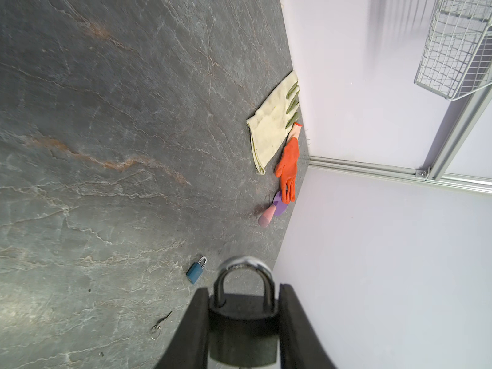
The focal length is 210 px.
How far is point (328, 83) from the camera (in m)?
0.58
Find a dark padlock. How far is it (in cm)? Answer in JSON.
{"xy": [242, 322], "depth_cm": 8.4}
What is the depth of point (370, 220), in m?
0.70
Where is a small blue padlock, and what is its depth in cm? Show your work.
Location: (196, 271)
Edges: (189, 280), (204, 257)
Span in pixels = √((204 − 189)² + (280 − 257)²) = 27 px
Physical span ≈ 4.3 cm
Depth = focal length × physical span / span in pixels = 210 × 4.3 / 27 = 33.4 cm
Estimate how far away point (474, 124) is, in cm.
47.6
